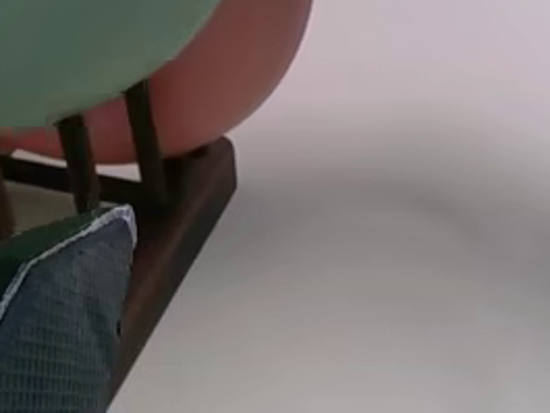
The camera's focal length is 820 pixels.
> Tell me the distance from the camera to pixel (513, 372). Tell me briefly.
Somewhere near 24.1 cm.
> Pixel (63, 266) closer than pixel (355, 237)? Reply YES or NO.
YES.
> What distance is pixel (162, 301) from the camera at? Tell me briefly.
It's roughly 26.4 cm from the lens.
> quick check: pixel (169, 283) or pixel (90, 304) closer to cam? Tell me briefly.
Pixel (90, 304) is in front.
> If you measured straight from pixel (513, 372) to pixel (162, 301) with a ruler, what would you get? Tell me briefly.
Best guess: 11.0 cm.
> Find the depth of pixel (426, 266). Tell me briefly.
27.8 cm, roughly.
